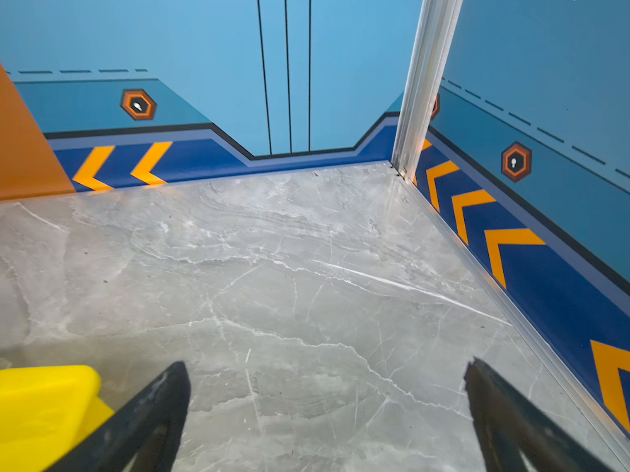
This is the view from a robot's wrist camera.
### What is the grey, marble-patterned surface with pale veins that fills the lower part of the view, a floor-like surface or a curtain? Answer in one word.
surface

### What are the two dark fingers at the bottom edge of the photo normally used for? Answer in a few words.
gripping objects

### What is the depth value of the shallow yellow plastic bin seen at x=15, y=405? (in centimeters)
roughly 17.4 cm

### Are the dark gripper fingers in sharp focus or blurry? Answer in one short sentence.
The dark gripper fingers look blurry.

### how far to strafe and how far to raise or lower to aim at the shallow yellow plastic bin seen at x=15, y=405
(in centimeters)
left 19.3 cm, down 9.1 cm

